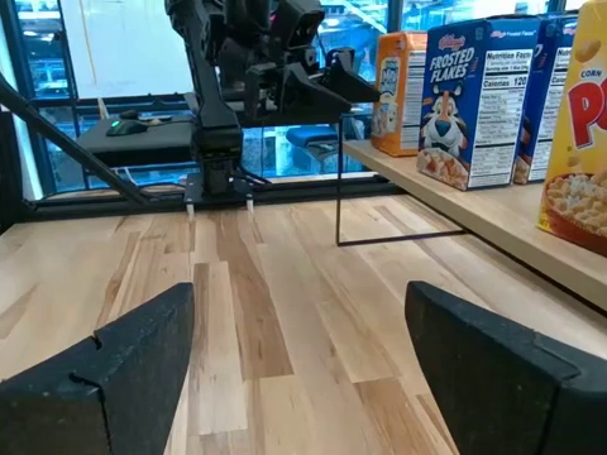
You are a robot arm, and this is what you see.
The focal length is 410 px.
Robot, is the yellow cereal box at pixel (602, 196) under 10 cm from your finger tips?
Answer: no
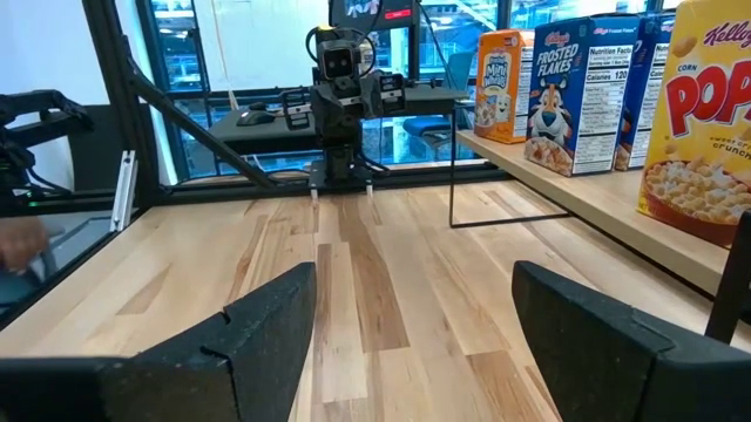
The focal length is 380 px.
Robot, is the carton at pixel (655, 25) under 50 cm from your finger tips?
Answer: yes
